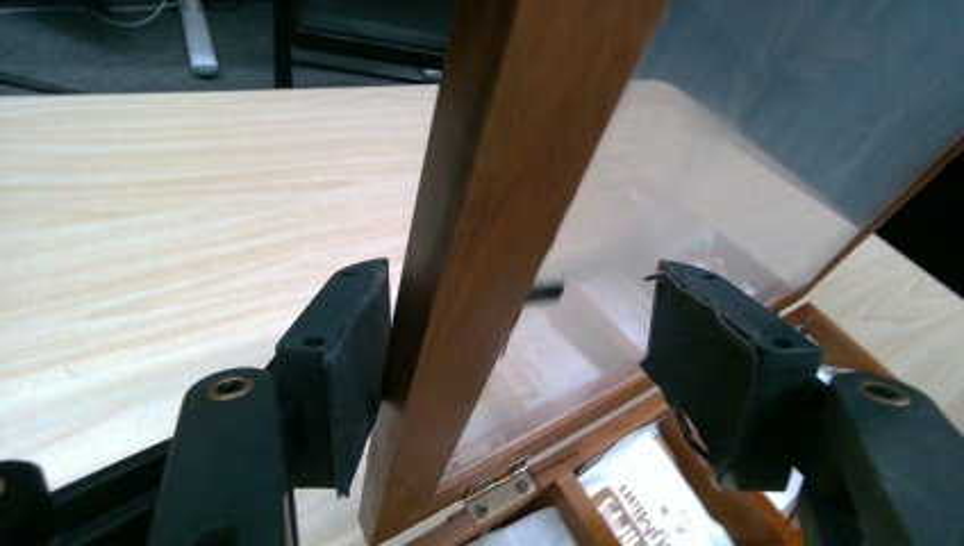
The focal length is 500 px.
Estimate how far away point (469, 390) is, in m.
0.09
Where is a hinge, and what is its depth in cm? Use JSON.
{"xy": [501, 494], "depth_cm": 15.5}
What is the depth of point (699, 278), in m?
0.09
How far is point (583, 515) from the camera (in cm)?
15.7
